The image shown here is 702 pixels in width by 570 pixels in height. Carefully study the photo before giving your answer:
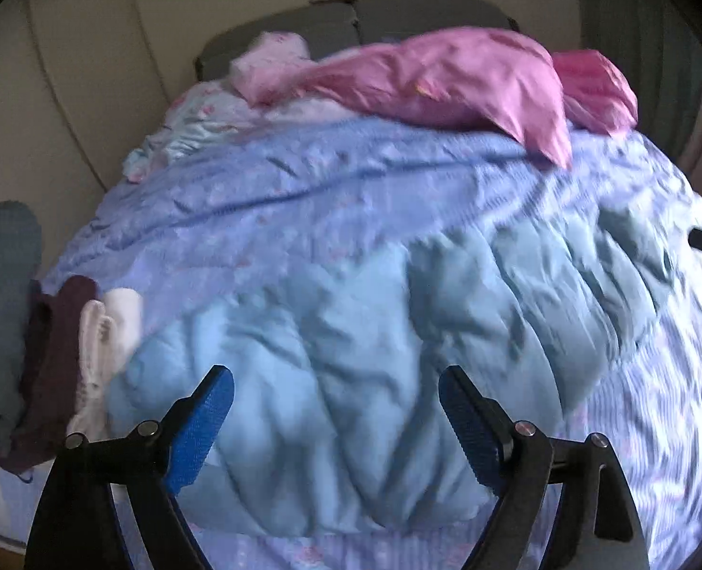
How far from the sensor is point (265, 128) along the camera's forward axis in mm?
502

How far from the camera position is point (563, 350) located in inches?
6.40

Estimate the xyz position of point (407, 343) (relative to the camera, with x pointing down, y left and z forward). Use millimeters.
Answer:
(39, -38, 191)

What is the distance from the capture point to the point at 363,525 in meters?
0.125

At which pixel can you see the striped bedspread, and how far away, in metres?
(339, 195), 0.349 metres

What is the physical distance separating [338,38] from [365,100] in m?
1.190

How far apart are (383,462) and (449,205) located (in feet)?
0.863

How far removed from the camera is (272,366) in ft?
0.609

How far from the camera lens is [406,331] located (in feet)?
0.645

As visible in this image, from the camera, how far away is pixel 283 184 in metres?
0.379

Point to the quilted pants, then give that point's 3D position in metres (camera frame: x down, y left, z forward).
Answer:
(339, 348), at (0.042, 0.007, 0.194)

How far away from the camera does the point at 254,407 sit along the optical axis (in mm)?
169

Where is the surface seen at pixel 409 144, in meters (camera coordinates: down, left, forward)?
(-0.199, -0.085, 0.377)

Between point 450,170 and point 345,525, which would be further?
point 450,170

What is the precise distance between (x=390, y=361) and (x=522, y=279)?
0.485 feet

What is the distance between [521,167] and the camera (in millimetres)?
345

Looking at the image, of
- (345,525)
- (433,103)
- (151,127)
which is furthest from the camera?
(151,127)

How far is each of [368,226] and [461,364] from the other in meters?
0.180

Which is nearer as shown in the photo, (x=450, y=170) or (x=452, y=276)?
(x=452, y=276)
